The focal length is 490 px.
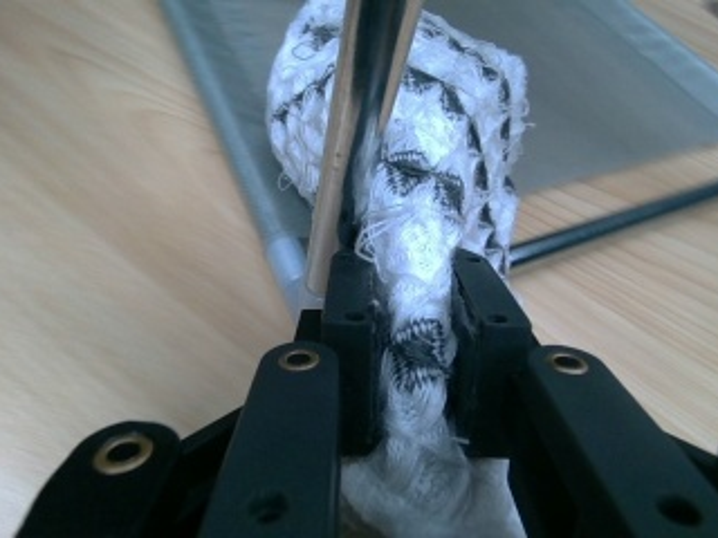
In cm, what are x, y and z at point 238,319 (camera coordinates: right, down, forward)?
(-3.4, 1.4, 13.8)

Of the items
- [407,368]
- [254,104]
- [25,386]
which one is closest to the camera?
[407,368]

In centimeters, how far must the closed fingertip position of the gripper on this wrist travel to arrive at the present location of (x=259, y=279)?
5.3

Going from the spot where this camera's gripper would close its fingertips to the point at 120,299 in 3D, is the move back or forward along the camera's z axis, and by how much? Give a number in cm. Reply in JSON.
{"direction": "forward", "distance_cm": 2.2}

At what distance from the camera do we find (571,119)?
230 mm

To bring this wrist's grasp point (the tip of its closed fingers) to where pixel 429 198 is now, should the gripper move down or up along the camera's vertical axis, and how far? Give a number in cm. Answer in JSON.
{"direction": "up", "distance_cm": 2.0}

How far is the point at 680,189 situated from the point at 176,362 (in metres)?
0.22

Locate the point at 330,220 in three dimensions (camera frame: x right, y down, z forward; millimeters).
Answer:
(-5, -9, 96)

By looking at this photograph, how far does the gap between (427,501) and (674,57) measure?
0.33 metres

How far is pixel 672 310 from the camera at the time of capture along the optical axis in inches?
6.79

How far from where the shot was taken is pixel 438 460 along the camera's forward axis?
0.08 meters

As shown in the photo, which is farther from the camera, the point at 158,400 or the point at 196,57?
the point at 196,57

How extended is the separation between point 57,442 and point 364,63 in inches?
4.20

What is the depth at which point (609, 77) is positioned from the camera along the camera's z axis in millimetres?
262

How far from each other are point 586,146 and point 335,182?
173 millimetres

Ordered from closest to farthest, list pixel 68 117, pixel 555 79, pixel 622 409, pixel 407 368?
1. pixel 622 409
2. pixel 407 368
3. pixel 68 117
4. pixel 555 79

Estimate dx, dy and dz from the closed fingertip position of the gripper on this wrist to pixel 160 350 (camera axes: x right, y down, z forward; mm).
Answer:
(-62, 15, 16)

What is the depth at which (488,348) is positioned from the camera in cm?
7.7

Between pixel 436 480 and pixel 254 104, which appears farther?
pixel 254 104

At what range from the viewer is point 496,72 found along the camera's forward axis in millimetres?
128

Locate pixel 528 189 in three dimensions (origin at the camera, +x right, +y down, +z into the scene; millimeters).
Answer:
(68, -32, 194)

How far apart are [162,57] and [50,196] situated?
3.17 inches

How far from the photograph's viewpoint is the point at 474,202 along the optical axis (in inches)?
4.21

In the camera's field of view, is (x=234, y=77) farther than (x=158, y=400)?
Yes

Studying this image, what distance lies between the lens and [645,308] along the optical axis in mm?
170

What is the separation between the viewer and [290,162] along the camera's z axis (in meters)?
0.13

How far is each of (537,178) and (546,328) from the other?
0.07m
